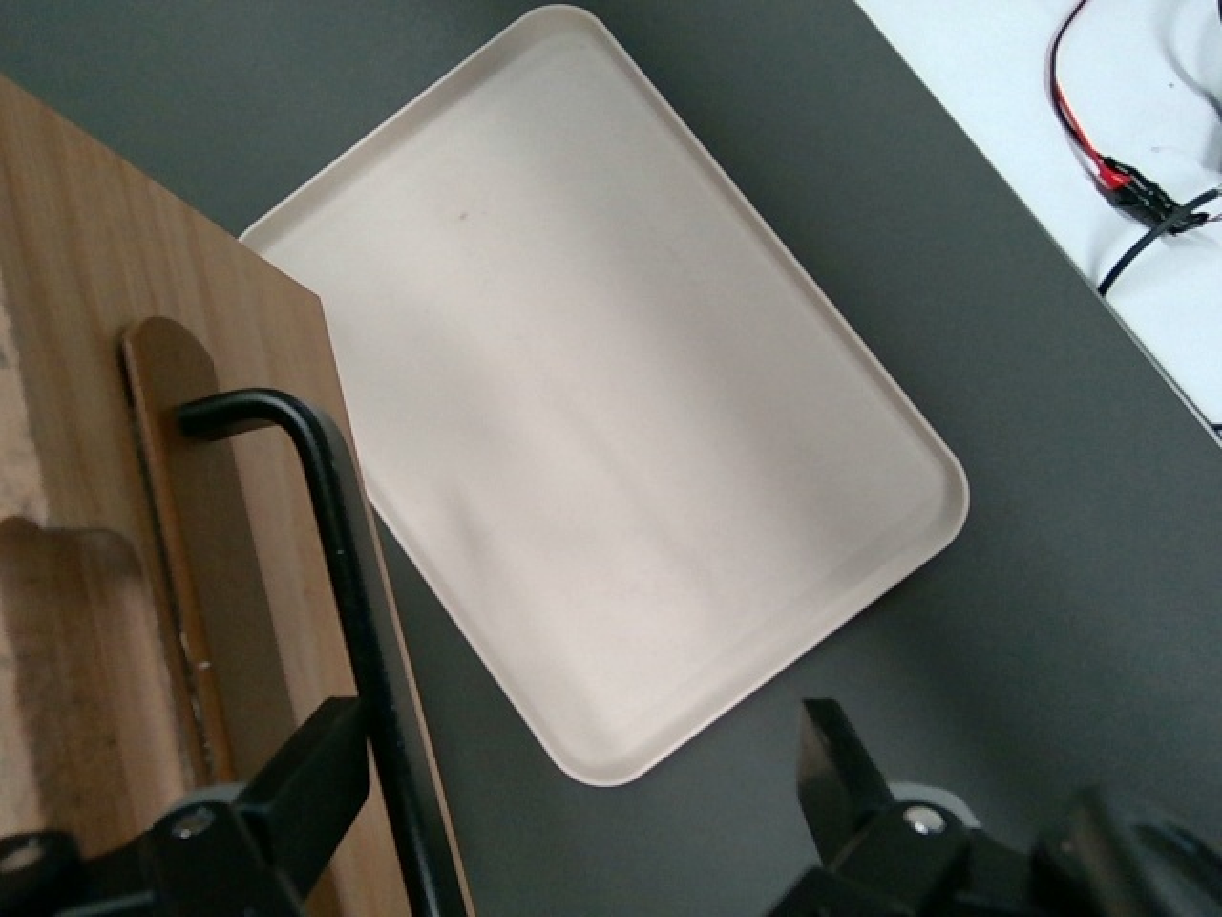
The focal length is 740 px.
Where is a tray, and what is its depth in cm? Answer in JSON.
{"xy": [642, 459], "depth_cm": 42.2}
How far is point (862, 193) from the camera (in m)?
0.424
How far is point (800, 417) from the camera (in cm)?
41.7
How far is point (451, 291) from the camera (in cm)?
43.7
